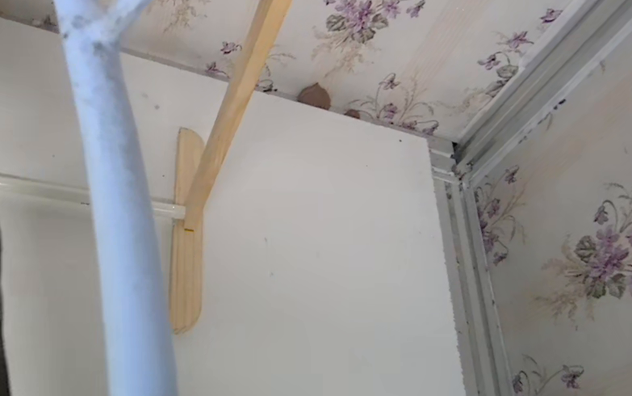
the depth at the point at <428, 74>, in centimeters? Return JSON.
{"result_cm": 75.4}
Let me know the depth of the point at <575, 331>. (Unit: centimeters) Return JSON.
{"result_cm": 64.9}
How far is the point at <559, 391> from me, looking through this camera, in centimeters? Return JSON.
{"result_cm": 64.8}
